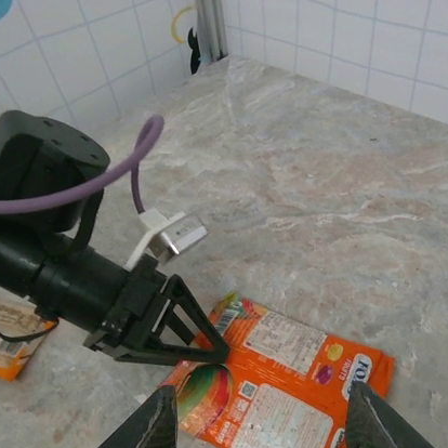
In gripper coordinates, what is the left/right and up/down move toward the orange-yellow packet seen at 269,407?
Right: 0.8 centimeters; down: 17.8 centimeters.
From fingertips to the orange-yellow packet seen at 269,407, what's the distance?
Roughly 24.7 centimeters.
